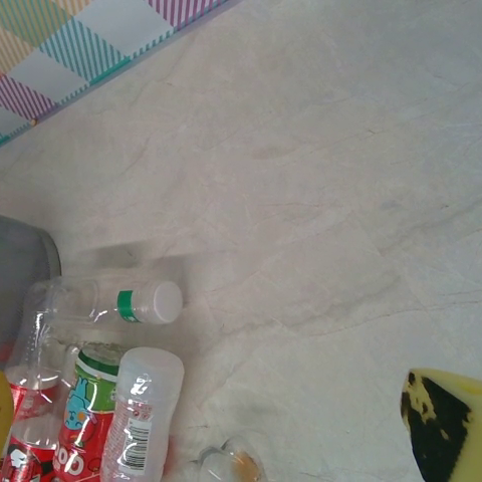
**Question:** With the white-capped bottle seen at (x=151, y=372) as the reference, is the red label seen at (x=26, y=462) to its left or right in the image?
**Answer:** left

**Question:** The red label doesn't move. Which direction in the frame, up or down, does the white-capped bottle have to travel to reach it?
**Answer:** down

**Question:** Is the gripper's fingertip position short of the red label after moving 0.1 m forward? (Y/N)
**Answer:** Y

